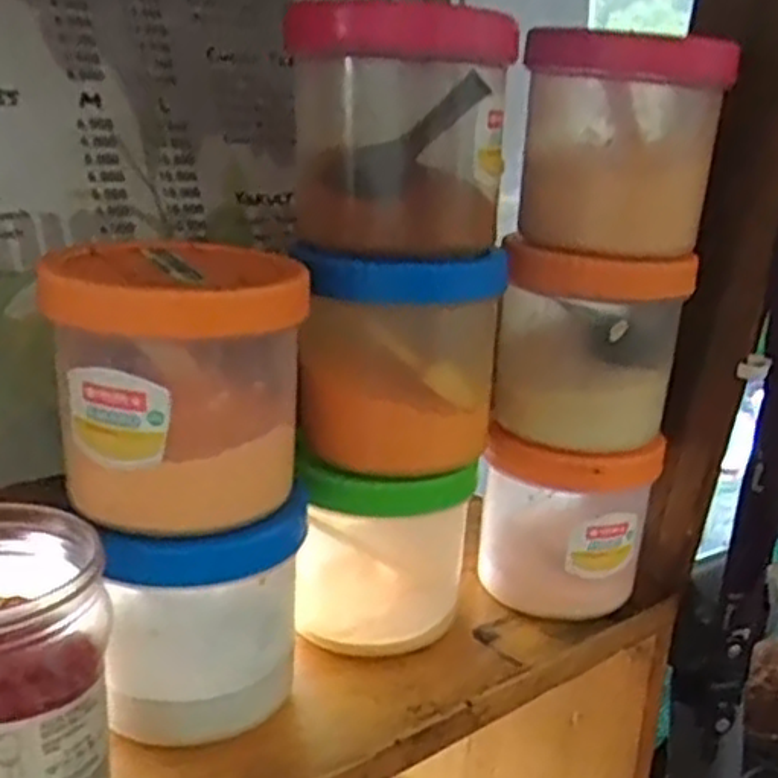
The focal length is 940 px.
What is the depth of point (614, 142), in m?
0.370
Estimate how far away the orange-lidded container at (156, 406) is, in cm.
34.0
